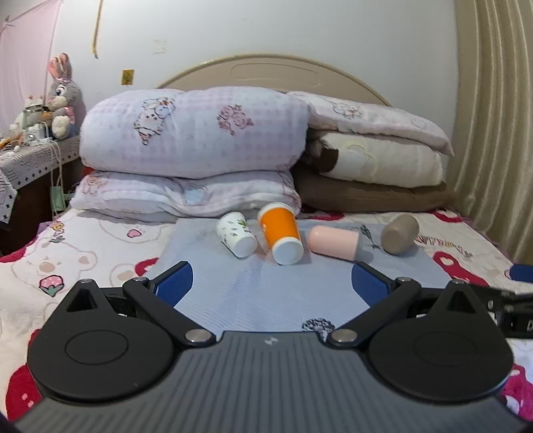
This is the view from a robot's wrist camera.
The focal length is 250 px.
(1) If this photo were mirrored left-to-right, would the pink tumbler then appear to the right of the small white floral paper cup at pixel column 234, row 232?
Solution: No.
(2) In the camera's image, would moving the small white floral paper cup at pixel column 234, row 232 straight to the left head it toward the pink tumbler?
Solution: No.
